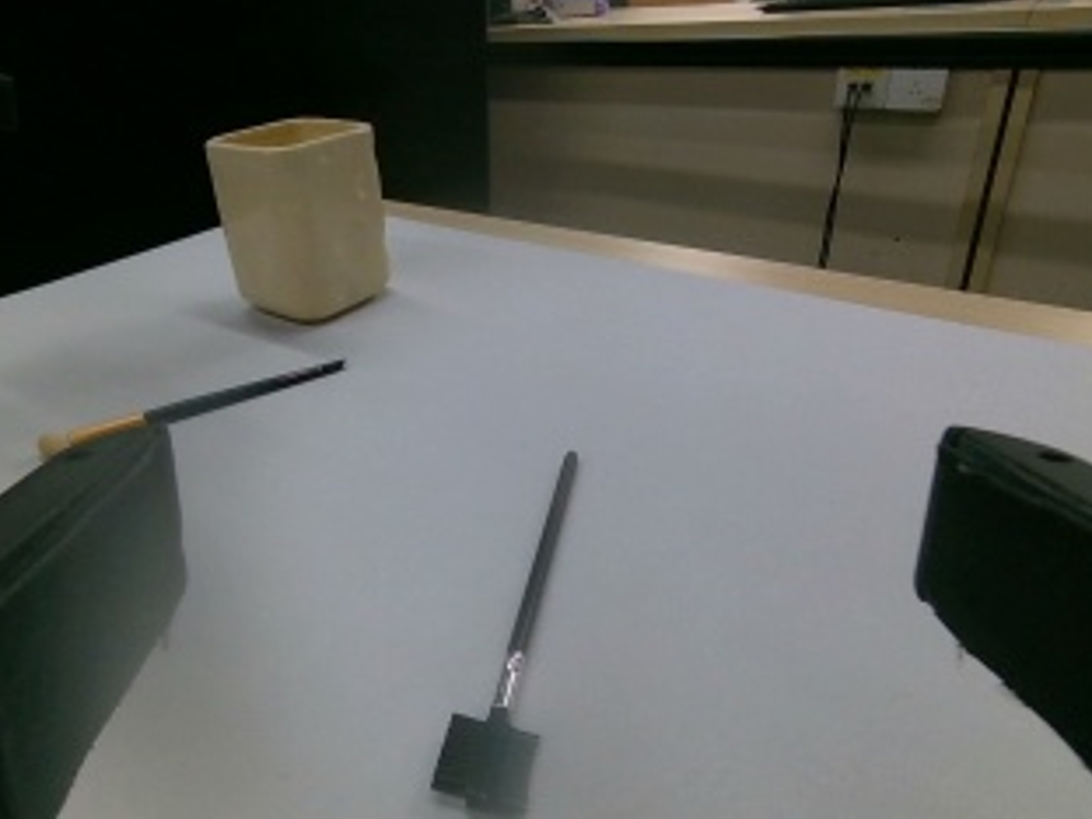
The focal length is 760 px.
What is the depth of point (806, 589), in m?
0.251
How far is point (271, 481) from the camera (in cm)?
33.2
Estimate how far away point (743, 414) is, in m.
0.348
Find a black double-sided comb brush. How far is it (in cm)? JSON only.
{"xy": [481, 775], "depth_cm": 20.1}
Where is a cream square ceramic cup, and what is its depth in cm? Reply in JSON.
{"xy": [295, 180], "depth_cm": 43.2}
